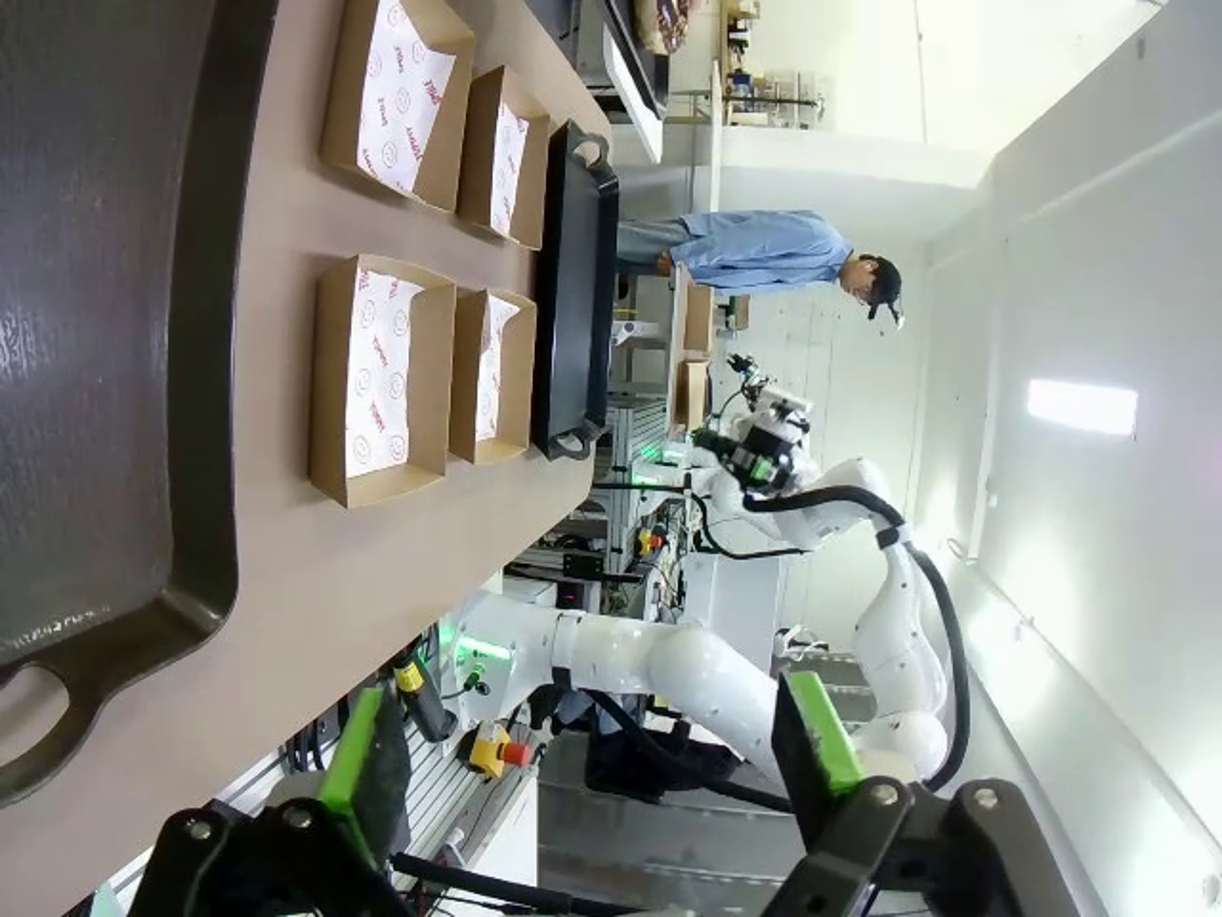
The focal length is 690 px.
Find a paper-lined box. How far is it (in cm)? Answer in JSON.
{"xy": [384, 316], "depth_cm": 43.9}
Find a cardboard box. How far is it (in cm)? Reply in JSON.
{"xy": [430, 310], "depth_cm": 47.7}
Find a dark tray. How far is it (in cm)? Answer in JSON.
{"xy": [128, 104], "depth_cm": 20.2}
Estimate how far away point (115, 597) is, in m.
0.233
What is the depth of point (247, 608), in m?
0.325
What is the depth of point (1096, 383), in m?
2.470
